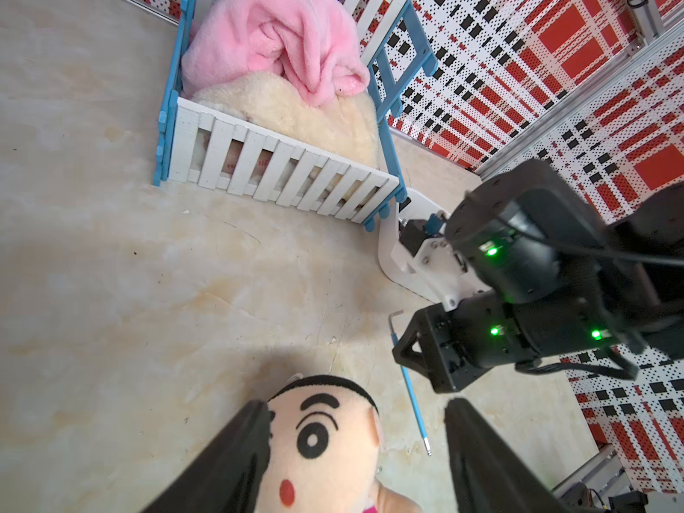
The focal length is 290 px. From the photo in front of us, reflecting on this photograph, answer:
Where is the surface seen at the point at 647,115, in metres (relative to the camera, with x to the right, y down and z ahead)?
(0.712, -0.307, 0.636)

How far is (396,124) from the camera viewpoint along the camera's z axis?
771mm

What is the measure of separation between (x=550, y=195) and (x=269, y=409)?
0.787 feet

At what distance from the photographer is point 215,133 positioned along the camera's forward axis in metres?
0.30

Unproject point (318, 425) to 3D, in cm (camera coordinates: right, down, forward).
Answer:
(-1.7, 11.5, 21.2)

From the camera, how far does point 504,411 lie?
0.48 m

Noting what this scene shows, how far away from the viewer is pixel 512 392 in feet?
1.69

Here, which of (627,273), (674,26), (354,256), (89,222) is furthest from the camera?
(674,26)

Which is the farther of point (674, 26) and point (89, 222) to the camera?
point (674, 26)

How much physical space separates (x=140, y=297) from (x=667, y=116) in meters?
1.03

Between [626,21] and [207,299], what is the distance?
1012mm

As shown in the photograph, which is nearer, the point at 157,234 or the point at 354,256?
the point at 157,234

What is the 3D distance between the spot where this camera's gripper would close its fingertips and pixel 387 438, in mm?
297

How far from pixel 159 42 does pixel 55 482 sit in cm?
48.8

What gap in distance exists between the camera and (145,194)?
1.040 feet

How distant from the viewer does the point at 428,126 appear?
79.0 centimetres

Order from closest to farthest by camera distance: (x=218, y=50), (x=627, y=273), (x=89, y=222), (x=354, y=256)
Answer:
1. (x=627, y=273)
2. (x=89, y=222)
3. (x=218, y=50)
4. (x=354, y=256)

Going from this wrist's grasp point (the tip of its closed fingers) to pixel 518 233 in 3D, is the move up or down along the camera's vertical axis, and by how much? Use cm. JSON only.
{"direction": "up", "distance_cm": 6.1}

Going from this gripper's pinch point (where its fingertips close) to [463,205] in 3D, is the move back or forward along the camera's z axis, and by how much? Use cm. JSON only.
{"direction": "forward", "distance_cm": 9.9}

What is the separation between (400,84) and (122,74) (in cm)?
37.2

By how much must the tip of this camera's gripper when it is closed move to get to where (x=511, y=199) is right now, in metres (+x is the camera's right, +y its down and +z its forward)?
(0.087, -0.078, 0.054)

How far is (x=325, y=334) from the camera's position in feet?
1.18

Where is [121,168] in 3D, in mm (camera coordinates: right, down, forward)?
(-236, -89, 315)

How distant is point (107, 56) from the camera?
364 millimetres

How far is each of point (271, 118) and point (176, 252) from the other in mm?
167

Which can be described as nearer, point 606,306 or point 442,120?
point 606,306

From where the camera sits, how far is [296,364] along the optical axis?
0.33 metres
